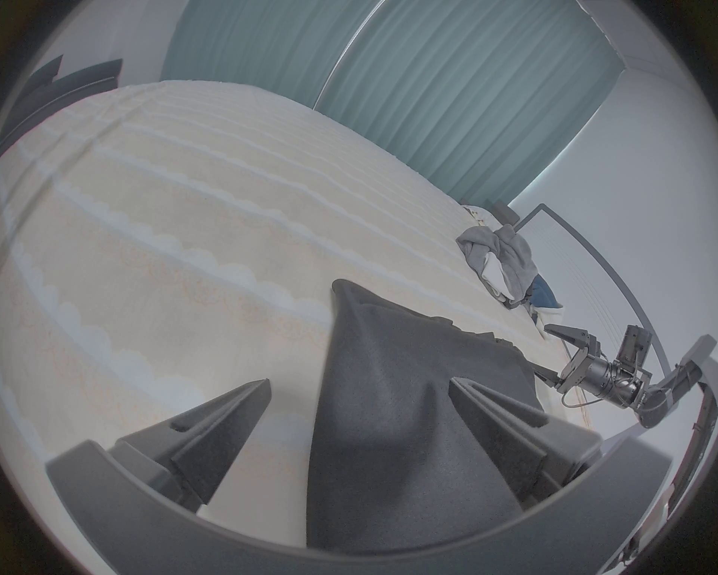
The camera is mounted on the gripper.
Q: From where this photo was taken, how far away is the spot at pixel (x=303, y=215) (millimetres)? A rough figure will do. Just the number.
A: 191
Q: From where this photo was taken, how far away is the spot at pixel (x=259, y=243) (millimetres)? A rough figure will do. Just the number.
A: 141
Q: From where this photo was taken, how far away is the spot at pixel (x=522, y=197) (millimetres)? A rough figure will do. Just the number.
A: 1236
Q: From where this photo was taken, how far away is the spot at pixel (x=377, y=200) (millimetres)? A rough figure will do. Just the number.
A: 331
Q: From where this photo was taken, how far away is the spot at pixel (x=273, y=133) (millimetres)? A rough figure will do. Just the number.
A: 302
